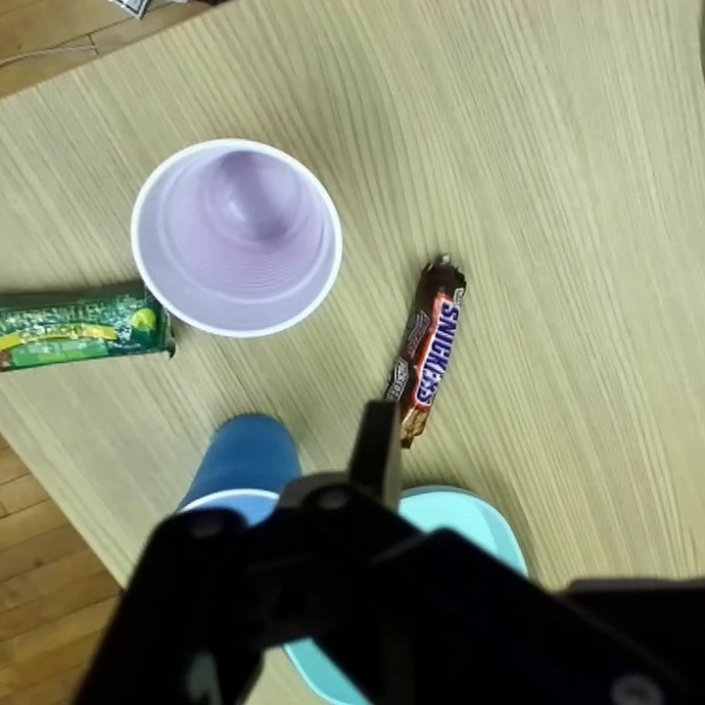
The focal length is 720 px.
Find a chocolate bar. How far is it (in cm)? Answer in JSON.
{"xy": [419, 368], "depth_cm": 46.3}
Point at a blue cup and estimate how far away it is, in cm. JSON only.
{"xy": [250, 466], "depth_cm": 41.4}
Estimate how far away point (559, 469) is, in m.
0.550
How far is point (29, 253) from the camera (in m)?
0.423
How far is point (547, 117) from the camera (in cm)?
44.7
